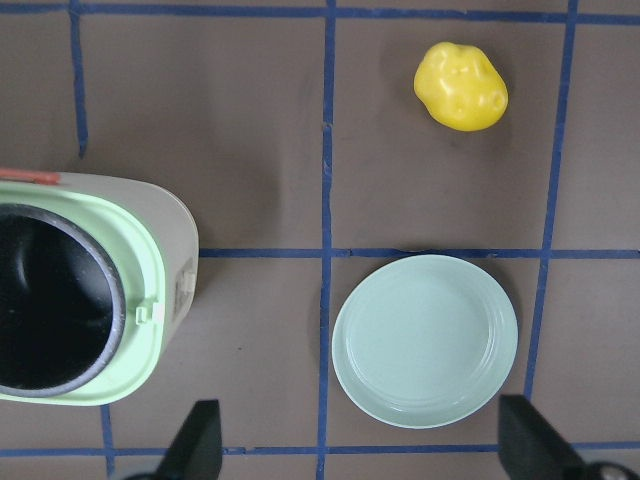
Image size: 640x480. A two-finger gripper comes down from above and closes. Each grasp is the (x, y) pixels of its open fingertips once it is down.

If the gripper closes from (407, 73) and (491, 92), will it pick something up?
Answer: No

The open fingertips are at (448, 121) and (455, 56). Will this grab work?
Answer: No

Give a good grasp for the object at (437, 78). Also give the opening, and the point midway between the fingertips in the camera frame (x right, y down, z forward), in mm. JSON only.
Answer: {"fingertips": [[421, 121], [491, 58]], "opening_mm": 90, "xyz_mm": [128, -144, 453]}

